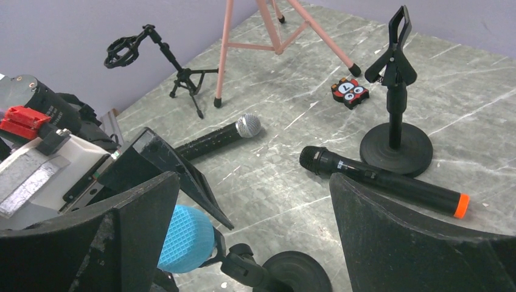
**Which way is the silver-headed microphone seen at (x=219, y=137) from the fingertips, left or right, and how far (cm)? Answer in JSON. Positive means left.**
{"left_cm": 8.9}

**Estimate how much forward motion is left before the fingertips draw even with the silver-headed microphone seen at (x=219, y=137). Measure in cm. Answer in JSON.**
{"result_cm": 29.6}

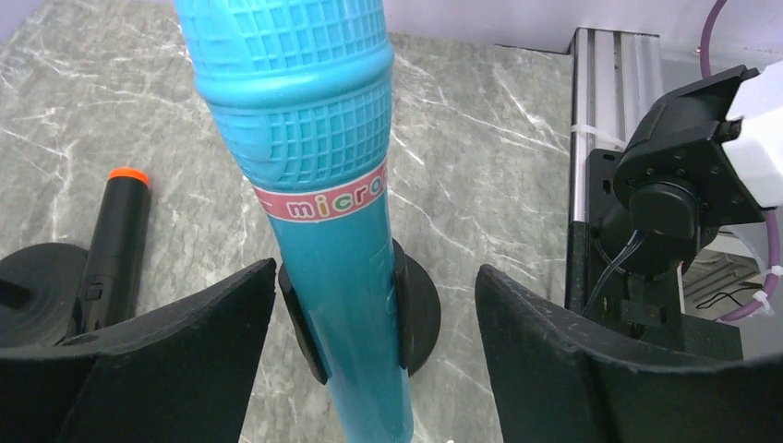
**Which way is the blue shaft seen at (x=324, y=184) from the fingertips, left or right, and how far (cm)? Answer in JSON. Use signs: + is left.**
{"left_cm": 0.9}

